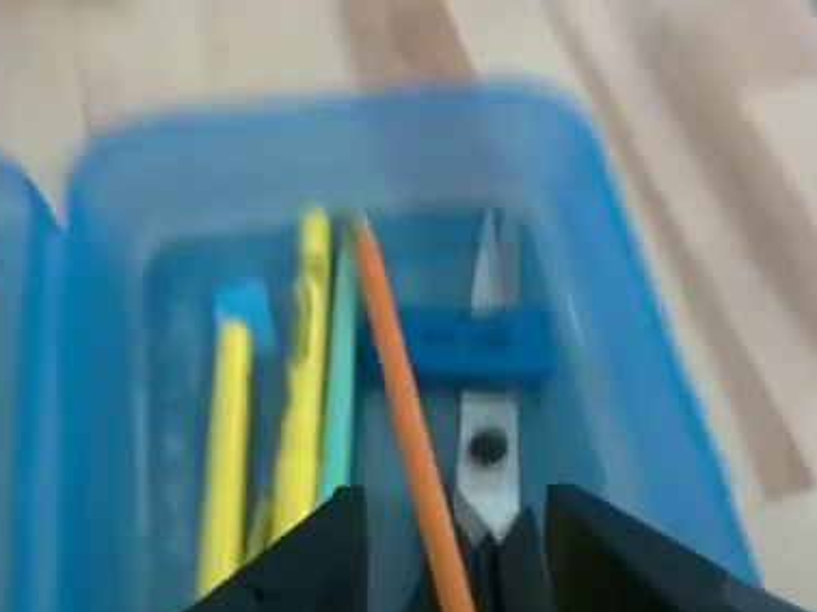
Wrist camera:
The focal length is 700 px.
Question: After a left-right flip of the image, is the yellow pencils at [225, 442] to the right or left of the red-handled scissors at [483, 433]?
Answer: Right.

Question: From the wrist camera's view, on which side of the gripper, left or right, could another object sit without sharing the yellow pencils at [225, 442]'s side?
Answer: Right.

